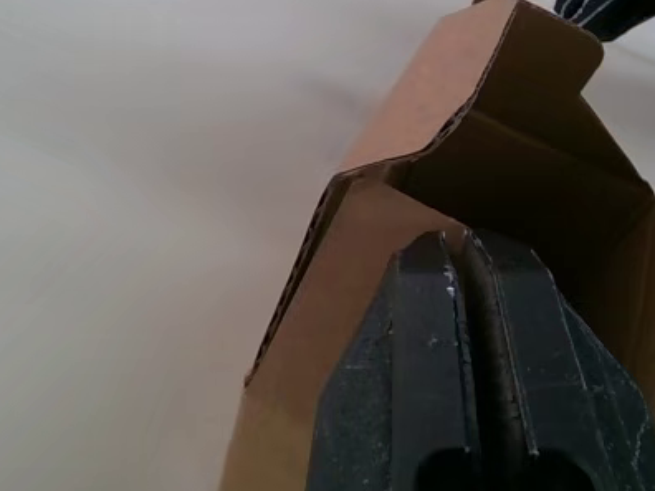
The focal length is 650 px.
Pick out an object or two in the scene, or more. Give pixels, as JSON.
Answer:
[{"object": "box", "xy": [558, 194]}]

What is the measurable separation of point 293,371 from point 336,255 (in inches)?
0.80

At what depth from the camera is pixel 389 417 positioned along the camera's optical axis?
0.205 feet

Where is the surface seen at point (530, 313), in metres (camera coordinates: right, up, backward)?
(0.022, -0.007, -0.068)

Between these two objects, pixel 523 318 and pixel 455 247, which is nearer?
pixel 523 318

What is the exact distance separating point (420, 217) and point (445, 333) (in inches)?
1.36

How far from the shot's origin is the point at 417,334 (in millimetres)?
68

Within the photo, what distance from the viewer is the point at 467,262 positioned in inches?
3.42

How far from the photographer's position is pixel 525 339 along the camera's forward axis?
6.5 cm

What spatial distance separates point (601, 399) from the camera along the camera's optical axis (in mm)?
61

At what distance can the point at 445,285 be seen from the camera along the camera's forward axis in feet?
0.245

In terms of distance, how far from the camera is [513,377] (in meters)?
0.062

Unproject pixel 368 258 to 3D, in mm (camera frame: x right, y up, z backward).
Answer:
(6, -2, -101)

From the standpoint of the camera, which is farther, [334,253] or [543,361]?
[334,253]

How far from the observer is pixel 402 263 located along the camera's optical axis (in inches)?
3.23

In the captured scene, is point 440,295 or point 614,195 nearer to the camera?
point 440,295
